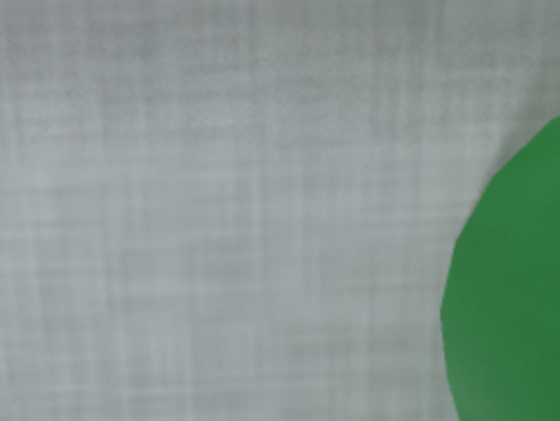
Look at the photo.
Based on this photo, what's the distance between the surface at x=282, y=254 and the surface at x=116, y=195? Around 1.8 cm.
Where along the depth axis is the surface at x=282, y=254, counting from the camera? Looks like 8.3 cm.
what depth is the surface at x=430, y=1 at Close to 8.0 cm.
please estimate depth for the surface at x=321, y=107 8.1 cm, roughly.
